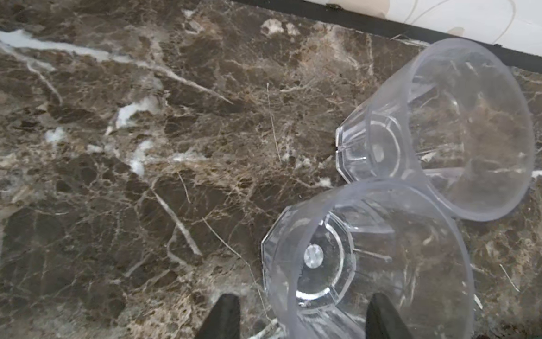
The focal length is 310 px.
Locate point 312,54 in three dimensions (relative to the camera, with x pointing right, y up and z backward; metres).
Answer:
(0.031, 0.079, -0.222)

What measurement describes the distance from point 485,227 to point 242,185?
204mm

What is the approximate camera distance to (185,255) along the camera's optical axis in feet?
0.628

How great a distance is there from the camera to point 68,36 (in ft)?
0.609

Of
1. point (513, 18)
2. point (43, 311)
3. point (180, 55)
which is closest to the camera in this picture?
point (43, 311)

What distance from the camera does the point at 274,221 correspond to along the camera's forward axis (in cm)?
20.5

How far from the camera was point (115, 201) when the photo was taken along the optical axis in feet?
0.608

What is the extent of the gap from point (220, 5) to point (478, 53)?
0.534ft

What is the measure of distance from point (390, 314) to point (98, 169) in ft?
0.542

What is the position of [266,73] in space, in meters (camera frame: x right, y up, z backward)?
(-0.003, 0.062, -0.212)

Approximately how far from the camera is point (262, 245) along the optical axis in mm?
202

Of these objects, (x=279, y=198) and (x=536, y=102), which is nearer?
(x=279, y=198)

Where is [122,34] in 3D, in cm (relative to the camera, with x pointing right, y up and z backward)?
(-8.9, 7.7, -19.2)

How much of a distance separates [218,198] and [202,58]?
0.085 meters

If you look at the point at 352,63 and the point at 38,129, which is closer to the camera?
the point at 38,129

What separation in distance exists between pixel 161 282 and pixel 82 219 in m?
0.052

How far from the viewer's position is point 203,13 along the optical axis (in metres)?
0.205

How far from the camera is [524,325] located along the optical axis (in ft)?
0.811

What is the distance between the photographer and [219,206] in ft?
0.651

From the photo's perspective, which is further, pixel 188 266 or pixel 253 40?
pixel 253 40

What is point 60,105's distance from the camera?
18.2 cm

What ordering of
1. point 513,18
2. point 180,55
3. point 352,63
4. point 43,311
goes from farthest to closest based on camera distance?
point 513,18
point 352,63
point 180,55
point 43,311
